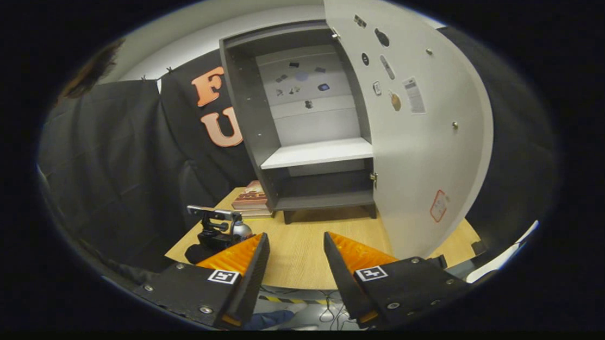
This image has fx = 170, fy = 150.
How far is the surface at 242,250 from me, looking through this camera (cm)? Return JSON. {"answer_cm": 10.7}
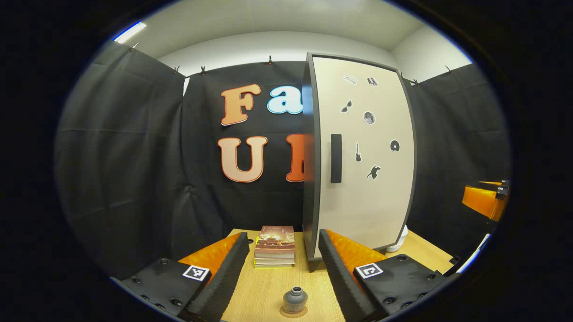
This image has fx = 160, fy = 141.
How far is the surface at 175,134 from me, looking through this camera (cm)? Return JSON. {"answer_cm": 81.7}
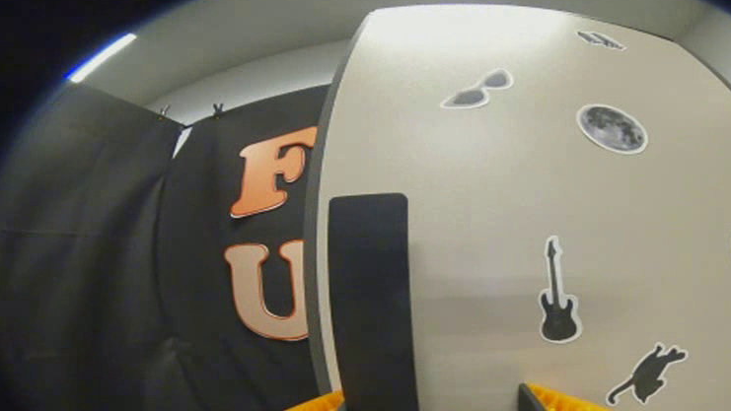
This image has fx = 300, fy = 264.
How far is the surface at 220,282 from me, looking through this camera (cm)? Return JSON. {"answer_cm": 74.7}
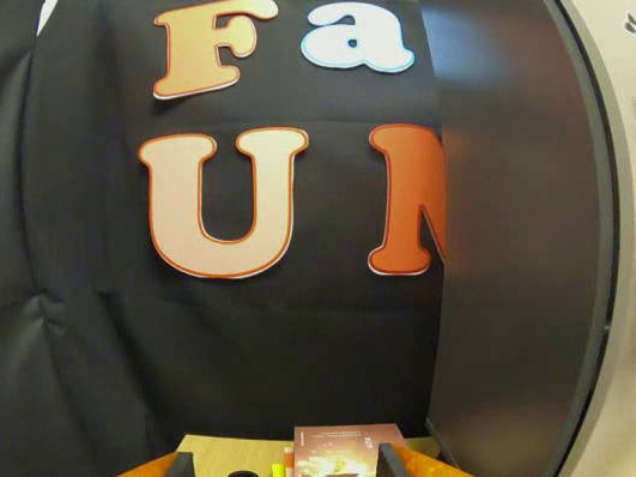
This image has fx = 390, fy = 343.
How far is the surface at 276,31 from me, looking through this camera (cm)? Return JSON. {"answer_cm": 74.2}
